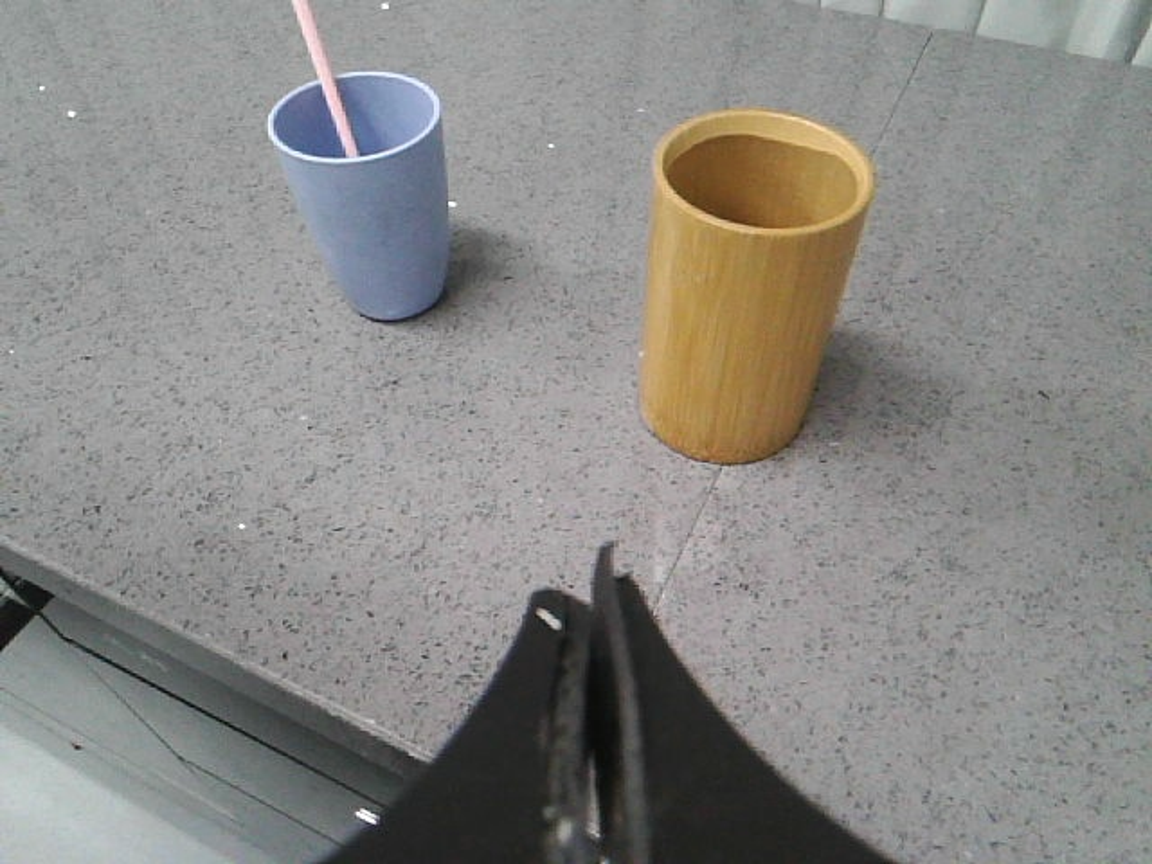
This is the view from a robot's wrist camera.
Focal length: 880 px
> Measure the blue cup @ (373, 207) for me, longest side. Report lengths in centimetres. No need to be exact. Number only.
12
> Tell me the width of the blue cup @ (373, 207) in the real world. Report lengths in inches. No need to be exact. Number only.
3
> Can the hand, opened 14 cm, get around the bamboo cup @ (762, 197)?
Yes
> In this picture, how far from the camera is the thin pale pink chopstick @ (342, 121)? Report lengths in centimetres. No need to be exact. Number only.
43
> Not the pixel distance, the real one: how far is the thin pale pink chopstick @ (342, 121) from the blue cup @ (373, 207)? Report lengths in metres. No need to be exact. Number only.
0.06
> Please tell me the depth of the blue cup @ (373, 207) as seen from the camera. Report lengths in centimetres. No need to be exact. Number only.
40
